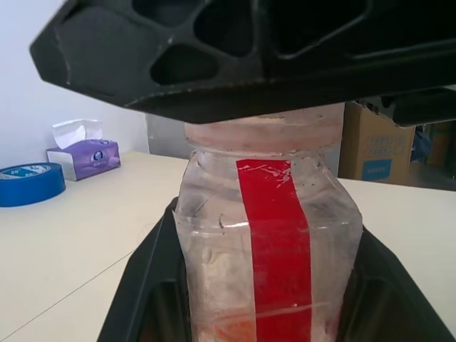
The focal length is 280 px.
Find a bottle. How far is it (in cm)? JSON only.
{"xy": [269, 226], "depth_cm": 5.7}
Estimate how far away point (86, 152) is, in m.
0.60
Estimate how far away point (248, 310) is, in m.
0.06
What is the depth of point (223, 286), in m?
0.06
